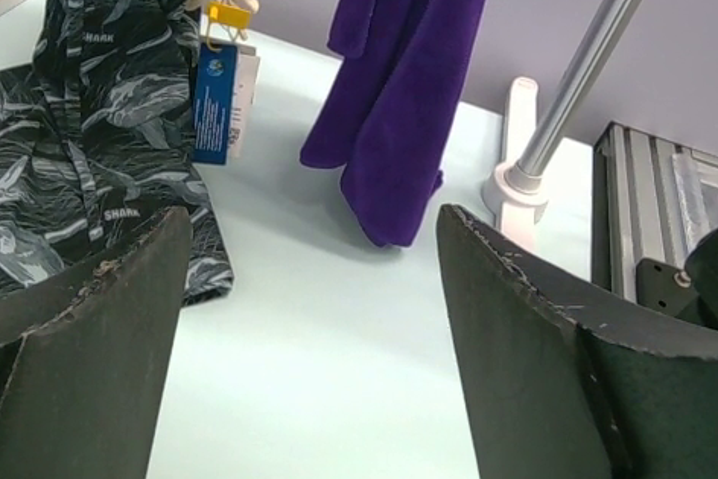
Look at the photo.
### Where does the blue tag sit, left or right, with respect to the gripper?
I'm going with left.

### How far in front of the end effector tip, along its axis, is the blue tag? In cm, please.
The blue tag: 33.8 cm.

